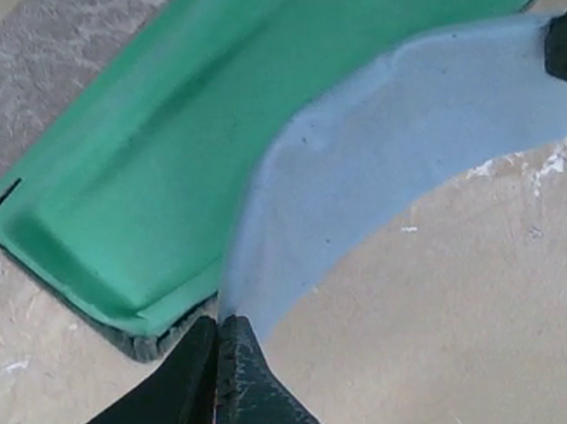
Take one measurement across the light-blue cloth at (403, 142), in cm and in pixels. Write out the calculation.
True size ≈ 9.0 cm
Endpoints: (225, 264), (544, 47)
Size in pixels = sqrt((544 - 225)^2 + (264 - 47)^2) = 386 px
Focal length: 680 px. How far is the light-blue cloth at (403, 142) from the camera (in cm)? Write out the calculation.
Distance = focal length * true size / size in pixels = 680 * 9.0 / 386 = 15.9 cm
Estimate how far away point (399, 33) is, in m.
0.20
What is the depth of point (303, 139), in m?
0.17
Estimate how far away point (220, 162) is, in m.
0.20
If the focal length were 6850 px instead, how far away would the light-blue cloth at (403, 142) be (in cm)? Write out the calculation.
Distance = focal length * true size / size in pixels = 6850 * 9.0 / 386 = 159.7 cm
